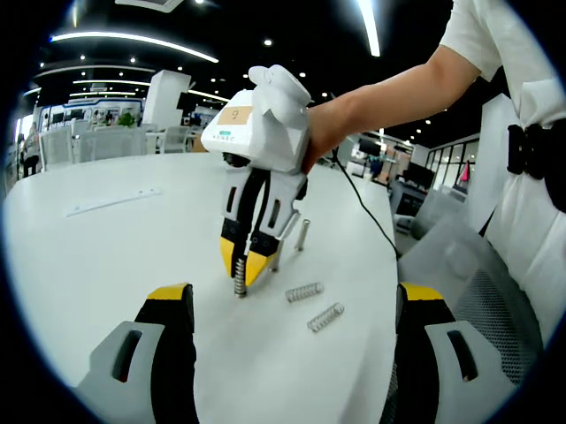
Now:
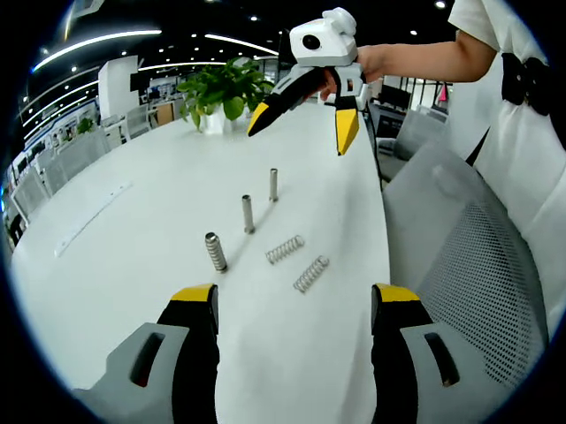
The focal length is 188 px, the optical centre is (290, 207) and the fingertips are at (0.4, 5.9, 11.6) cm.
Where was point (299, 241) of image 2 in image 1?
[318, 288]
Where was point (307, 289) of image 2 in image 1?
[319, 330]
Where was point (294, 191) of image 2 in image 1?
[320, 245]
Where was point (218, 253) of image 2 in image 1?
[243, 278]
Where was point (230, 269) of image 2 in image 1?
[248, 296]
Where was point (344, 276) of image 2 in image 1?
[355, 325]
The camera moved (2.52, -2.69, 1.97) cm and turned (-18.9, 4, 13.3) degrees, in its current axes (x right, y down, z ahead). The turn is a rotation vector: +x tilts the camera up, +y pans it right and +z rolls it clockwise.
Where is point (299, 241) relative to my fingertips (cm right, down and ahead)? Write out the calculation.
Same point in image 1: (318, 288)
Lens distortion: too large to triangulate
Estimated depth ≈ 24.5 cm
Right of the camera = (x - centre x) × depth / focal length = (299 - 290) × 24.5 / 188 = 1.2 cm
Down from the camera = (y - centre y) × depth / focal length = (241 - 207) × 24.5 / 188 = 4.4 cm
From the fingertips = (right, down, depth) - fingertips = (1.2, 4.4, 24.5) - (0.4, 5.9, 11.6) = (0.8, -1.5, 12.9) cm
Would the fingertips close on that exact spot? no
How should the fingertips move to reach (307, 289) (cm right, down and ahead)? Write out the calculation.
Same point in image 1: (319, 330)
Lens distortion: too large to triangulate
Estimated depth ≈ 19.5 cm
Right of the camera ≈ 1.9 cm
Down from the camera ≈ 9.2 cm
From the fingertips = (right, down, depth) - fingertips = (1.9, 9.2, 19.5) - (0.4, 5.9, 11.6) = (1.5, 3.3, 7.9) cm
Would the fingertips close on that exact spot? no
